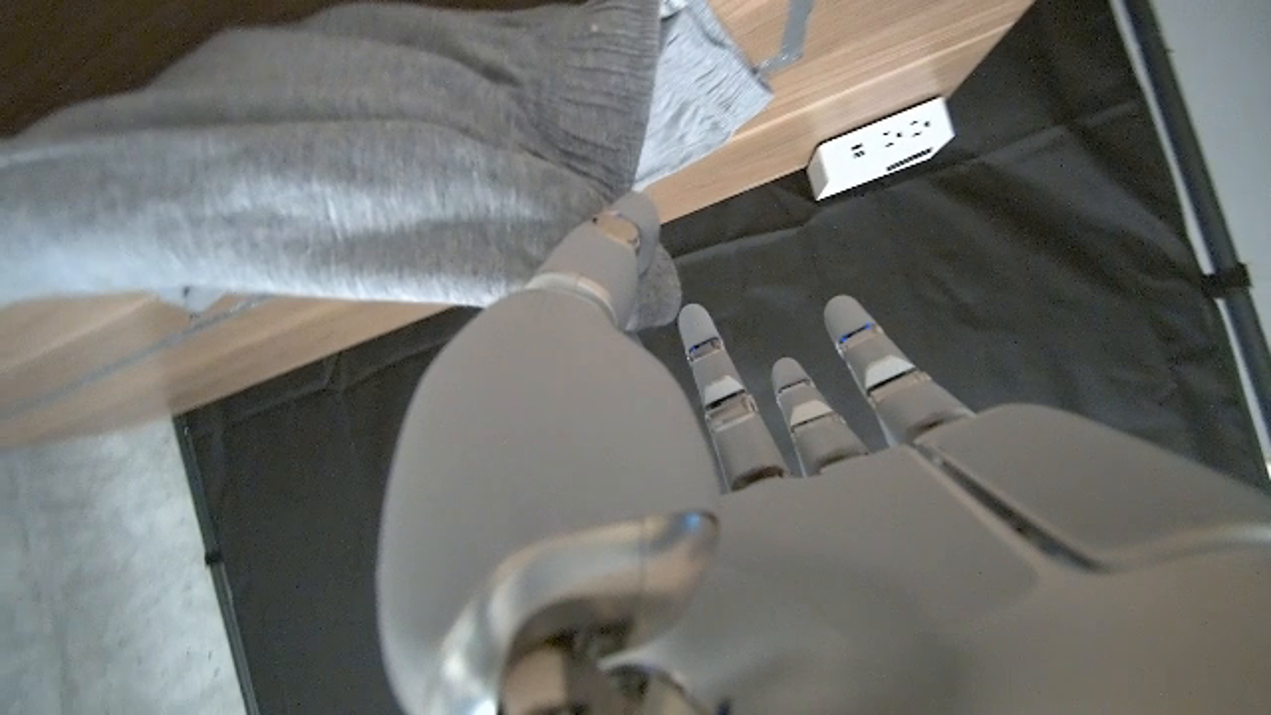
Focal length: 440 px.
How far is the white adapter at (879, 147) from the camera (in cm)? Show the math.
Physical span ≈ 6.3 cm
Edge pixels: (870, 124), (890, 174)
Span in pixels = sqrt((890 - 870)^2 + (174 - 124)^2) = 54 px
Distance = focal length * physical span / span in pixels = 440 * 6.3 / 54 = 51.3 cm
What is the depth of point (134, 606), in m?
0.790
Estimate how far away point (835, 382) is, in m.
0.593
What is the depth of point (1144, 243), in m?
0.501
